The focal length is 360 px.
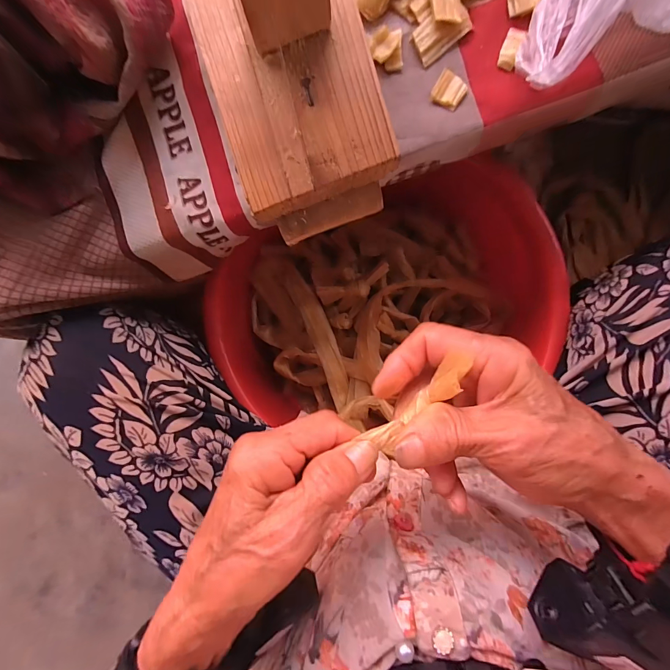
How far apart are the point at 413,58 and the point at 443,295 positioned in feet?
0.701

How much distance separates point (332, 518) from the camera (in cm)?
28.0

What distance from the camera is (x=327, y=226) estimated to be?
8.53 inches

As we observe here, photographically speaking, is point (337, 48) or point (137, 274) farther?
point (137, 274)

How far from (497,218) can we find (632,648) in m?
0.327

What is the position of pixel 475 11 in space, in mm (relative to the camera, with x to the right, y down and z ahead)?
(90, -207, 231)

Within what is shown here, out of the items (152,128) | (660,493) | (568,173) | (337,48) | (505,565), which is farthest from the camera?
(568,173)

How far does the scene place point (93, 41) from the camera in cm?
19.3

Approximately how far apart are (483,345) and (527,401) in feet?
0.102

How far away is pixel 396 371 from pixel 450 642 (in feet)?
0.456

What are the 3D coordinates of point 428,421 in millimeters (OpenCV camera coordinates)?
(43, 40, 167)

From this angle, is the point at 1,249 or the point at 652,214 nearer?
the point at 1,249

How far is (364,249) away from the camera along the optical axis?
389 millimetres

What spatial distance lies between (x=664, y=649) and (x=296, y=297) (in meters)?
0.338

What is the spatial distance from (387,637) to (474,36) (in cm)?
35.7

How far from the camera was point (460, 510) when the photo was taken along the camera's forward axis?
181 mm

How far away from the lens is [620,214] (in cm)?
57.8

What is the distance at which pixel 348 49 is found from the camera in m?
0.194

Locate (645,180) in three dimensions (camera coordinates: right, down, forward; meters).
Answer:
(0.487, -0.242, 0.566)

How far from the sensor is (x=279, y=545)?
0.145 metres

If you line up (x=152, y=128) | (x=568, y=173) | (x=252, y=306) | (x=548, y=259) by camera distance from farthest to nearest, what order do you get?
(x=568, y=173) > (x=252, y=306) > (x=548, y=259) > (x=152, y=128)

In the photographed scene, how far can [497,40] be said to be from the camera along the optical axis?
0.754ft

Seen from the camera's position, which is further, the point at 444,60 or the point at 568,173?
the point at 568,173
